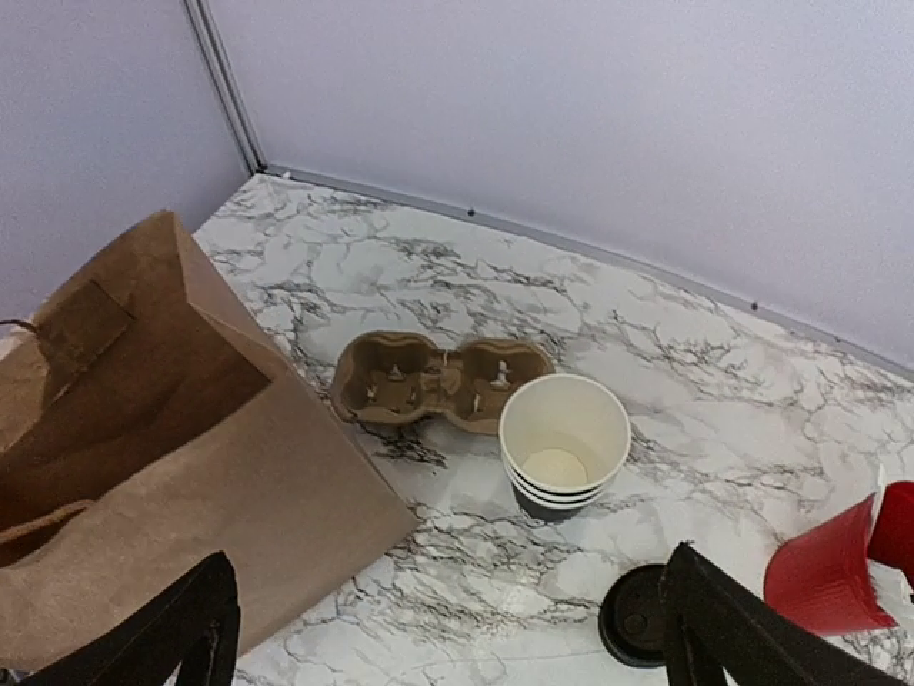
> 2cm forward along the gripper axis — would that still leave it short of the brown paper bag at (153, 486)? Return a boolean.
True
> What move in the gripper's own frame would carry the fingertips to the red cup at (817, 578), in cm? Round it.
29cm right / 20cm down / 10cm forward
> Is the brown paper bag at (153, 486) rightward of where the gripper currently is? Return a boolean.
False
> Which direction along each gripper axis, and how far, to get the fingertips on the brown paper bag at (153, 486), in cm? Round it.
11cm left / 3cm down / 5cm forward
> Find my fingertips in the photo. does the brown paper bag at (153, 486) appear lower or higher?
Higher
